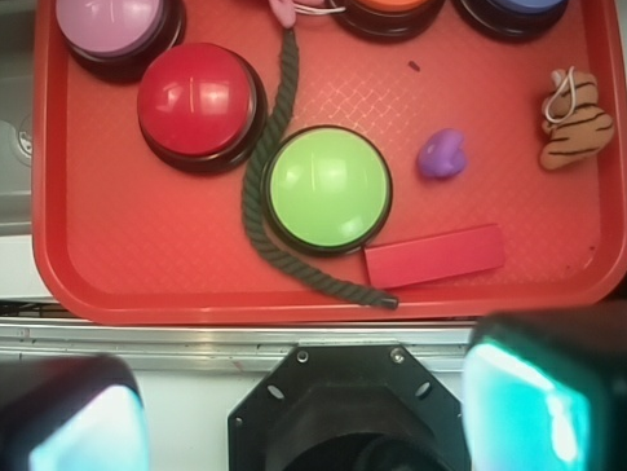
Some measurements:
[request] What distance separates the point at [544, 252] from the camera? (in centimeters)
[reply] approximately 29.5cm
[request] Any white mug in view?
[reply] no
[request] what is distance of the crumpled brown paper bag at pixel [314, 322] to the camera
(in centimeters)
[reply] not in view
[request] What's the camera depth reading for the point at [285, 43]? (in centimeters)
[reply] approximately 28.9cm
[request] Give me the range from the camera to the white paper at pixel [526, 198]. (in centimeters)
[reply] white paper not found
